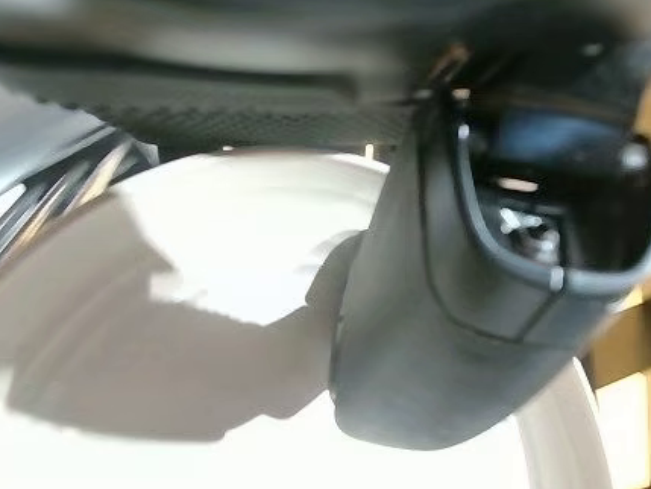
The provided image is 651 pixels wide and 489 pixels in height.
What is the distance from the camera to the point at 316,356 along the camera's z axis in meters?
0.112

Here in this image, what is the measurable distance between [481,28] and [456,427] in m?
0.053

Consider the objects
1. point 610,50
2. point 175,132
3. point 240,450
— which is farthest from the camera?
point 240,450

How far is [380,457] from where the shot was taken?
122 millimetres

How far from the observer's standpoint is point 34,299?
0.086 metres

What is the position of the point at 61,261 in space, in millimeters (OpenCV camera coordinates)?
(-50, 3, 87)

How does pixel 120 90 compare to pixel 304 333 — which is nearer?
pixel 120 90

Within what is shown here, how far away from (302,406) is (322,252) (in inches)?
1.55

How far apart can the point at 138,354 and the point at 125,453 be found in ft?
0.073

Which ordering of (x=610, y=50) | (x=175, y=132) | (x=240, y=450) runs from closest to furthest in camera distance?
(x=610, y=50)
(x=175, y=132)
(x=240, y=450)

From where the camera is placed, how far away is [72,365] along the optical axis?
9.5 centimetres

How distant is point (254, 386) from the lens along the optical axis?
0.364 feet

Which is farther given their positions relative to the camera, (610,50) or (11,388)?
(11,388)

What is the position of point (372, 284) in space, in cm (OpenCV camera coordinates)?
(0.6, 0.6, 6.3)

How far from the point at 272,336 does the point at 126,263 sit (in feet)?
0.121

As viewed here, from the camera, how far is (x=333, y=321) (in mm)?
111

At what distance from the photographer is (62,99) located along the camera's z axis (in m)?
0.065

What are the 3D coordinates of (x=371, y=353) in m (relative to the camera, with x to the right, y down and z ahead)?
(0.007, 0.016, 0.067)

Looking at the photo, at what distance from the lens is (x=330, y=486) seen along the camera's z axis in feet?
0.386

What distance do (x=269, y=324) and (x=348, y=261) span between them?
2.4 centimetres

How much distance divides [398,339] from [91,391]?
0.073 m

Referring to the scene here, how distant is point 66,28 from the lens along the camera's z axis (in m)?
0.047

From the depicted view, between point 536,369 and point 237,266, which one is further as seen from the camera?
point 237,266
